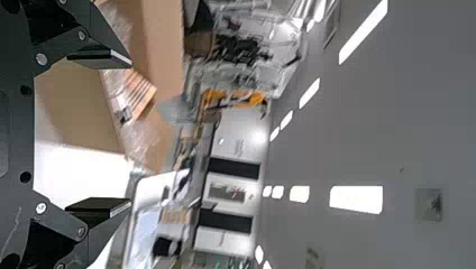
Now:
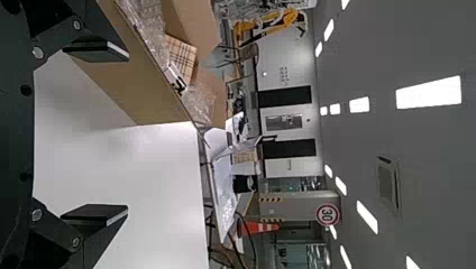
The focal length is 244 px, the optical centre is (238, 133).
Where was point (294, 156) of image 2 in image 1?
[228, 230]
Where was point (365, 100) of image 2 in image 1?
[305, 189]
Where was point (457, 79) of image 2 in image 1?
[380, 189]
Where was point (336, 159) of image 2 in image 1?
[270, 244]
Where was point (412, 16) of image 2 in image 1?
[351, 129]
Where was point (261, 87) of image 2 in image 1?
[214, 153]
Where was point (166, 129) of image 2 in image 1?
[96, 160]
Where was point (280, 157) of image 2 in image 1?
[213, 227]
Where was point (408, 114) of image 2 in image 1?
[337, 213]
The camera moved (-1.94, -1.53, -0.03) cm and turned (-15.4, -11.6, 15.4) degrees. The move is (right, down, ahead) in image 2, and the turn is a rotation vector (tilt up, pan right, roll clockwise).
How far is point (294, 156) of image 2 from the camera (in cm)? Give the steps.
Match in image 1: (228, 230)
Lens distortion: small
Corrected for the turn = (228, 230) rotated by (15.4, 11.6, -15.4) degrees = (293, 154)
Disparity in y = 154 - 156 = -2 px, too small to triangulate
Depth: about 1090.2 cm
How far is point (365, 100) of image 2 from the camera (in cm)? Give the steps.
Match in image 1: (305, 189)
Lens distortion: small
Corrected for the turn = (305, 189) rotated by (15.4, 11.6, -15.4) degrees = (365, 97)
Disparity in y = 97 - 100 = -3 px, too small to triangulate
Depth: about 478.7 cm
